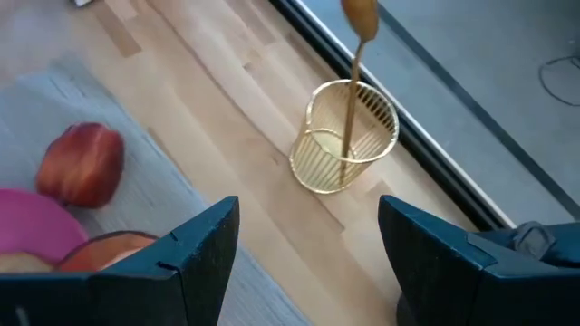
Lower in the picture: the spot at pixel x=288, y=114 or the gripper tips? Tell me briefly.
The gripper tips are lower in the picture.

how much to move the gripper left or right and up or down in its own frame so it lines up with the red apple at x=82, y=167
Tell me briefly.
Move 183 millimetres left and 35 millimetres down.

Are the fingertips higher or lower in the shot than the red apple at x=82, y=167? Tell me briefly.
In the shot, the fingertips appear lower than the red apple at x=82, y=167.

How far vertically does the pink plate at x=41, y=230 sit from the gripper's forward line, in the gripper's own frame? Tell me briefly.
97 millimetres down.

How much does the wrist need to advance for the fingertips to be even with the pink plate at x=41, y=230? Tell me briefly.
The pink plate at x=41, y=230 is 137 millimetres ahead.

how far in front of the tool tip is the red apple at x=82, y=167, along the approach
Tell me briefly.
Estimated 134 millimetres.

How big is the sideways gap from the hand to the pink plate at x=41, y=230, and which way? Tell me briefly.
Approximately 239 millimetres left.

